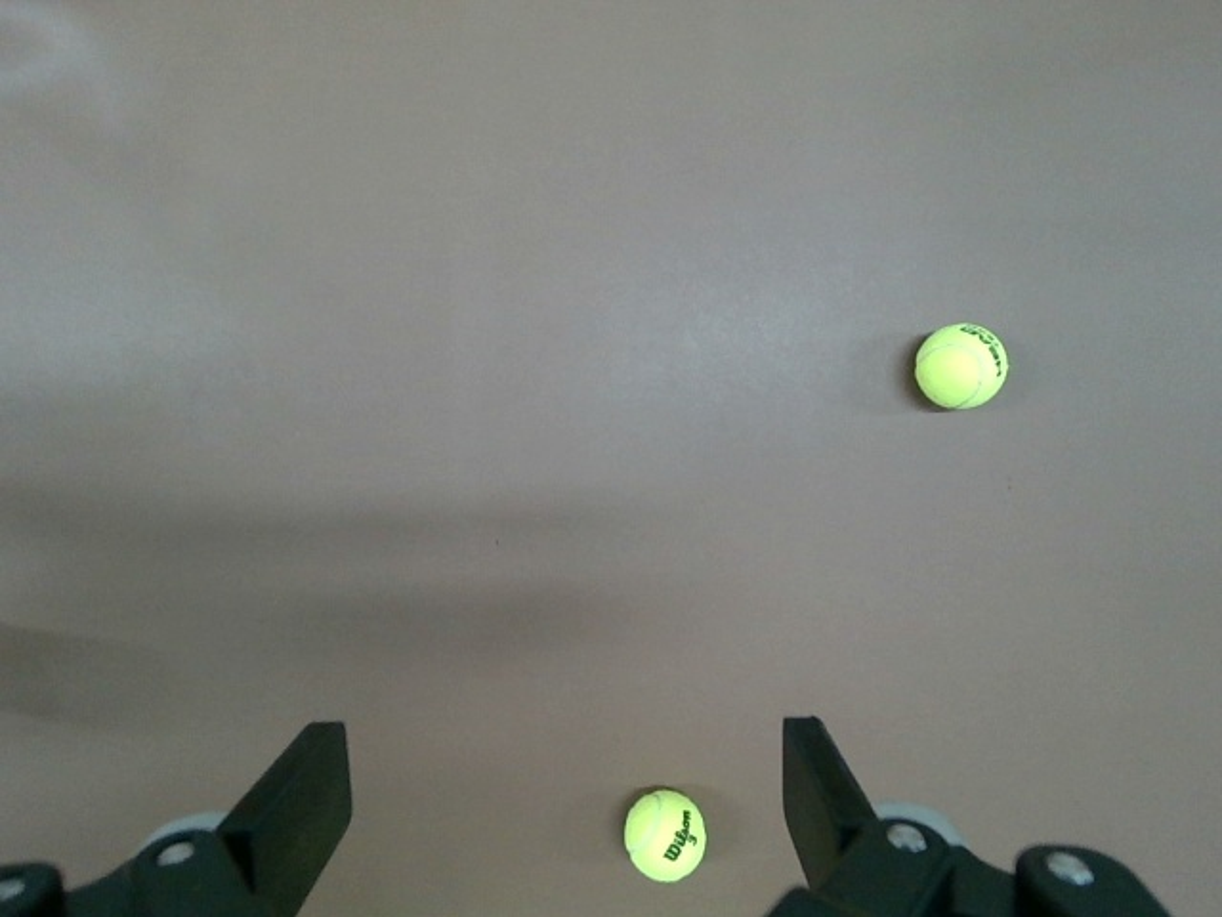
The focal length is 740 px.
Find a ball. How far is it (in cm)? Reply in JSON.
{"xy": [663, 830], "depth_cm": 59.6}
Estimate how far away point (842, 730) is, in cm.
64.5
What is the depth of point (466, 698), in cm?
64.6
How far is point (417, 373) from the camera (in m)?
0.62
